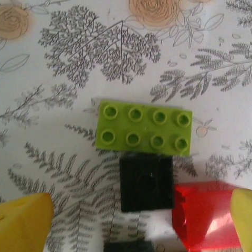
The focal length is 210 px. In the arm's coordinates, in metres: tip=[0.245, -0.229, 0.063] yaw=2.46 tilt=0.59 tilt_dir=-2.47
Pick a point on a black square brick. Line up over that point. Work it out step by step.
Black square brick: at (146, 181)
Going straight down, the gripper lands at: (134, 190)
Error right in the picture ≈ 0.007 m
Error up in the picture ≈ 0.004 m
Picture right, in the arm's axes = (cos(yaw), sin(yaw)) = (cos(2.46), sin(2.46)) = (-0.777, 0.630)
Picture up, in the arm's axes = (-sin(yaw), cos(yaw)) = (-0.630, -0.777)
Move = error right · picture right + error up · picture up = 0.007 · (-0.777, 0.630) + 0.004 · (-0.630, -0.777) = (-0.008, 0.001) m
Goal = tip + move = (0.245, -0.229) + (-0.008, 0.001) = (0.237, -0.228) m
Distance to move = √((-0.008)² + 0.001²) = 0.008 m
Lined up before moving (within 0.02 m)? 0.008 < 0.02, so yes
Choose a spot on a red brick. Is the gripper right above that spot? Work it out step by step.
Red brick: at (204, 215)
Going straight down, the gripper lands at: (134, 190)
Error right in the picture ≈ 0.038 m
Error up in the picture ≈ -0.013 m
Picture right, in the arm's axes = (cos(yaw), sin(yaw)) = (cos(2.46), sin(2.46)) = (-0.777, 0.630)
Picture up, in the arm's axes = (-sin(yaw), cos(yaw)) = (-0.630, -0.777)
Move = error right · picture right + error up · picture up = 0.038 · (-0.777, 0.630) + (-0.013) · (-0.630, -0.777) = (-0.021, 0.034) m
Goal = tip + move = (0.245, -0.229) + (-0.021, 0.034) = (0.224, -0.195) m
Distance to move = √((-0.021)² + 0.034²) = 0.040 m
Lined up (within 0.02 m)? 0.040 ≥ 0.02, so no
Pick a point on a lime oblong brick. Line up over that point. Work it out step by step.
Lime oblong brick: at (144, 127)
Going straight down, the gripper lands at: (134, 190)
Error right in the picture ≈ 0.008 m
Error up in the picture ≈ 0.038 m
Picture right, in the arm's axes = (cos(yaw), sin(yaw)) = (cos(2.46), sin(2.46)) = (-0.777, 0.630)
Picture up, in the arm's axes = (-sin(yaw), cos(yaw)) = (-0.630, -0.777)
Move = error right · picture right + error up · picture up = 0.008 · (-0.777, 0.630) + 0.038 · (-0.630, -0.777) = (-0.030, -0.024) m
Goal = tip + move = (0.245, -0.229) + (-0.030, -0.024) = (0.215, -0.253) m
Distance to move = √((-0.030)² + (-0.024)²) = 0.038 m
Lined up before moving (within 0.02 m)? 0.038 ≥ 0.02, so no
